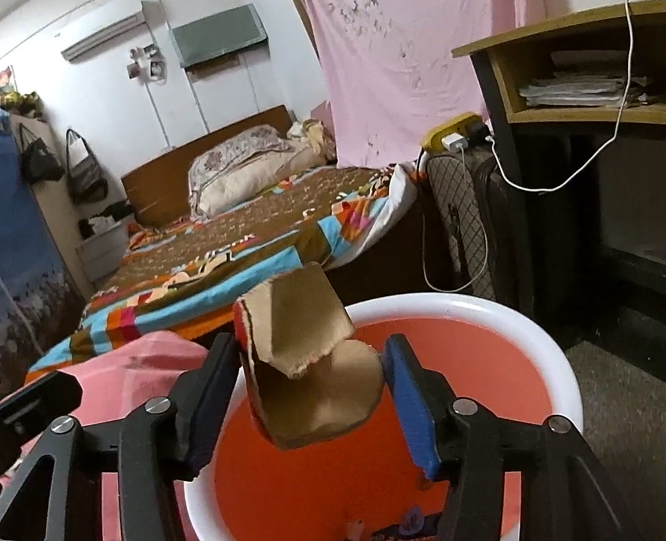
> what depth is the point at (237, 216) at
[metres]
1.629 m
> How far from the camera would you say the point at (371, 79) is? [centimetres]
133.9 cm
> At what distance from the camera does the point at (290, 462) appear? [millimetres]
270 mm
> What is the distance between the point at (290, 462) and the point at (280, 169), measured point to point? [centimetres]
195.0 cm
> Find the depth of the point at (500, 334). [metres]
0.242 m
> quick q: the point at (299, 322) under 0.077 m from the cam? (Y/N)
N
